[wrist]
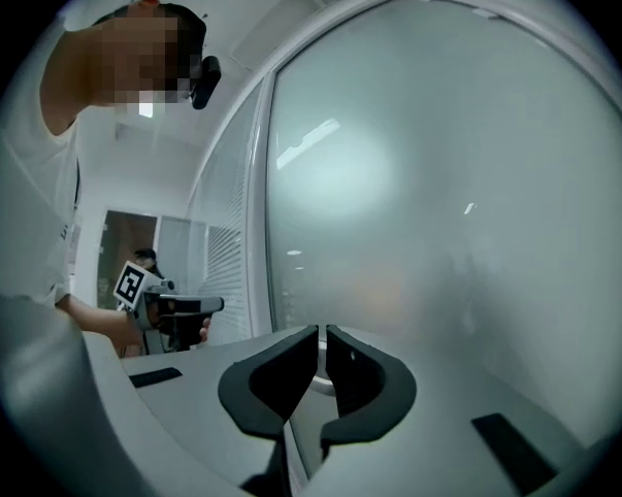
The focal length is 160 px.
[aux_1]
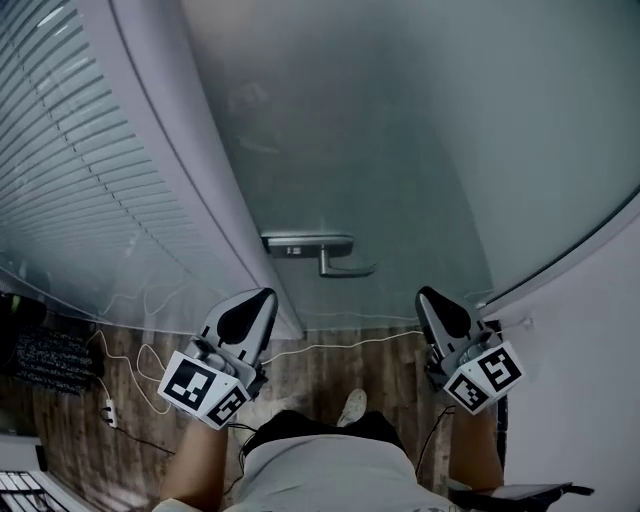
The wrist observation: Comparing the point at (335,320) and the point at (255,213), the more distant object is the point at (255,213).
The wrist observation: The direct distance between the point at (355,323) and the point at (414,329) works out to 4 inches.
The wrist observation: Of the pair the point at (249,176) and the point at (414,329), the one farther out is the point at (249,176).
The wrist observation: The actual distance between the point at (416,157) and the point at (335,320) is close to 11 inches.
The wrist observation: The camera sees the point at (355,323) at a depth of 9 inches.
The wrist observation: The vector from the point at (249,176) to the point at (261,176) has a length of 2 inches.
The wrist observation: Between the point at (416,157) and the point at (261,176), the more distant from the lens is the point at (261,176).
